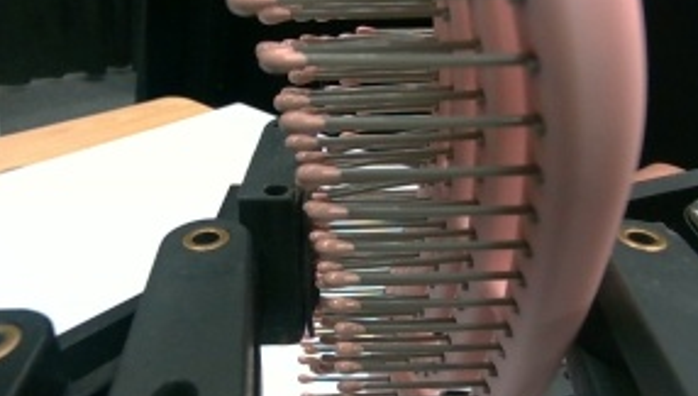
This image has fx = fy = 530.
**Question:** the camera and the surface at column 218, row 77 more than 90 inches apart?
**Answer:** Nope.

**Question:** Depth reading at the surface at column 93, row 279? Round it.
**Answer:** Approx. 12 inches.

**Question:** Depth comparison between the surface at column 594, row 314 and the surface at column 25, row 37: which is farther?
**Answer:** The surface at column 25, row 37.

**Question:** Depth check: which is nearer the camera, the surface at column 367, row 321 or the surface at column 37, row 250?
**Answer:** The surface at column 367, row 321.

